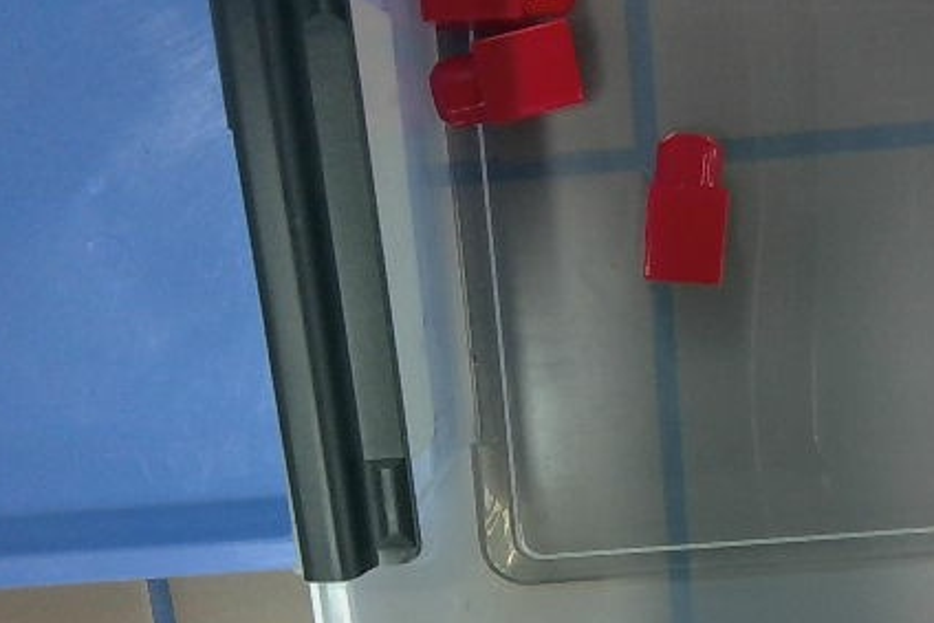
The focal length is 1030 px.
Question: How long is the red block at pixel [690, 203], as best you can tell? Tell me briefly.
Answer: The maximum extent of the red block at pixel [690, 203] is roughly 6.0 cm.

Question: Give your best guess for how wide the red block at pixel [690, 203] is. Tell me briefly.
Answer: Width-wise, the red block at pixel [690, 203] comes in at 3.1 cm.

